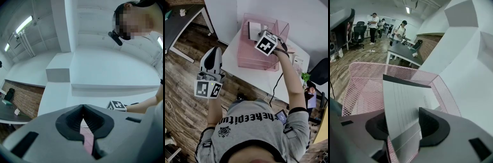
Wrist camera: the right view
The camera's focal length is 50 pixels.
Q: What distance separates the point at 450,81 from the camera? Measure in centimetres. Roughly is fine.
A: 44 cm.
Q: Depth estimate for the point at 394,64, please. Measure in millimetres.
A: Looks like 1941 mm.
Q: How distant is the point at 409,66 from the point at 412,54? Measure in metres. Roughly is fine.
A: That's roughly 1.22 m.
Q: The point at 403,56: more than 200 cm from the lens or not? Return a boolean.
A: false
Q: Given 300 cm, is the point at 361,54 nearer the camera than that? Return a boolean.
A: true
